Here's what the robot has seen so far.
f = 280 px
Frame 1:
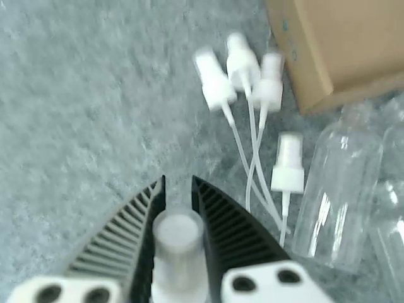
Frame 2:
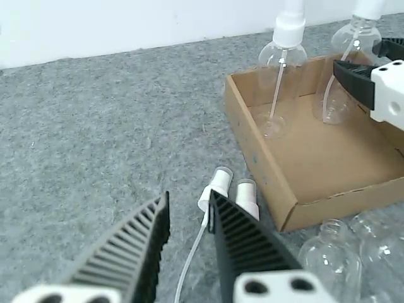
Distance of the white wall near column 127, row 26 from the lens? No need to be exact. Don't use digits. Forty-two centimetres
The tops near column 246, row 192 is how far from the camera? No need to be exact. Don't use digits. Twenty-three centimetres
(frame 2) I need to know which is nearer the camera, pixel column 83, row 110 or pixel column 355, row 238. Pixel column 355, row 238
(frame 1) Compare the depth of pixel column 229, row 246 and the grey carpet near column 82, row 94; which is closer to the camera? Pixel column 229, row 246
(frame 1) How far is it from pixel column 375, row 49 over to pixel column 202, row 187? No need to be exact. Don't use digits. Nineteen centimetres
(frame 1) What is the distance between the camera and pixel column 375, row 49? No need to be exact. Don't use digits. Twenty-two centimetres
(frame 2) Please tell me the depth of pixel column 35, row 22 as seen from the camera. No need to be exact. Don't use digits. Thirty-nine centimetres
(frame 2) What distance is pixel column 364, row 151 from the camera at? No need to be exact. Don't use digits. Twenty-nine centimetres
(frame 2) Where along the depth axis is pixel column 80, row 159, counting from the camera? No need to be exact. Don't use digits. Twenty-six centimetres
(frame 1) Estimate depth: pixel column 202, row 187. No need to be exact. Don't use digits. Thirteen centimetres
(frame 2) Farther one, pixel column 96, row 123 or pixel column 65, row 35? Pixel column 65, row 35
